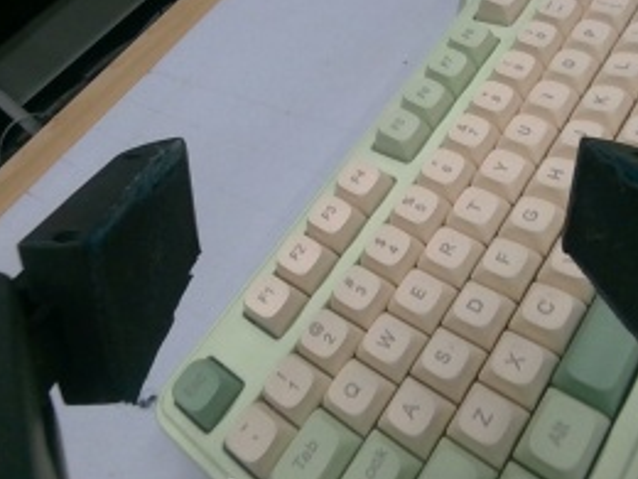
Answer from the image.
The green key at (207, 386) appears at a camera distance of 6.9 inches.
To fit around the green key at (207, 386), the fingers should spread 0.8 inches.
